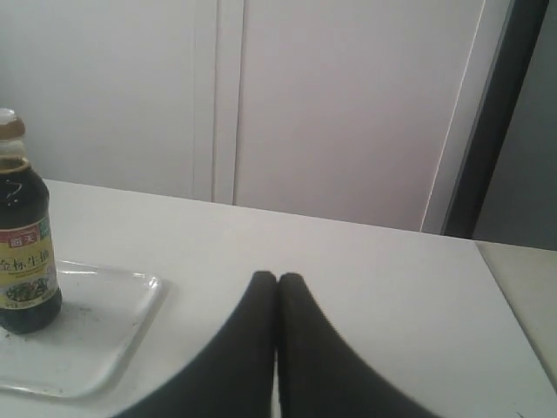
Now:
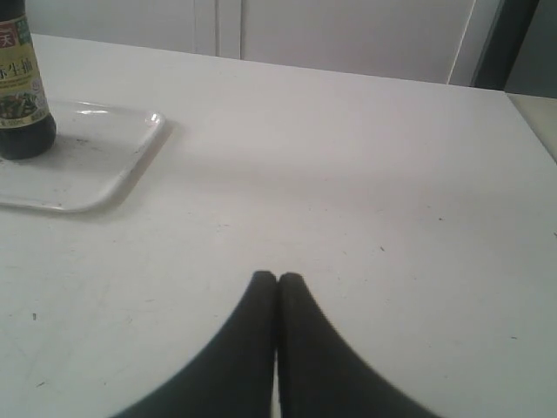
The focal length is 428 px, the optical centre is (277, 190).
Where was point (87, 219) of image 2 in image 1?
[84, 406]
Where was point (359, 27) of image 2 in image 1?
[343, 160]
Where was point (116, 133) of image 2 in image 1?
[116, 299]
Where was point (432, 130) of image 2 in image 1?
[406, 288]
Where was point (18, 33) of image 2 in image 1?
[40, 231]
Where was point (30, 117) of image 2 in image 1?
[40, 298]
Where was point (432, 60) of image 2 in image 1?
[410, 189]
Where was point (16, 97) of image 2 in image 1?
[30, 283]
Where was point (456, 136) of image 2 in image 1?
[428, 295]
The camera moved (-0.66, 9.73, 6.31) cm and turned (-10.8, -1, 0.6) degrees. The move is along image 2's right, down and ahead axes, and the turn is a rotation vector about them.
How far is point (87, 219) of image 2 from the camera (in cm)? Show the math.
In image 1: (84, 406)
Lens distortion: small
Corrected for the turn = (84, 406) rotated by (10.8, 1, -0.6) degrees = (108, 313)
Shift in y = 313 - 219 = 94 px
Pixels from centre = 313 - 190 = 123 px
Depth = (focal length * move down - pixels from centre * move ahead) / shift = (428 * 9.73 - 123 * 6.31) / 94 = (4164.44 - 776.13) / 94 = 3388.31 / 94 = 36.0 cm
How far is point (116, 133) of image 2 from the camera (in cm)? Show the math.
In image 1: (116, 299)
Lens distortion: small
Corrected for the turn = (116, 299) rotated by (10.8, 1, -0.6) degrees = (130, 217)
Shift in y = 217 - 133 = 84 px
Pixels from centre = 217 - 190 = 27 px
Depth = (focal length * move down - pixels from centre * move ahead) / shift = (428 * 9.73 - 27 * 6.31) / 84 = (4164.44 - 170.37) / 84 = 3994.07 / 84 = 47.5 cm
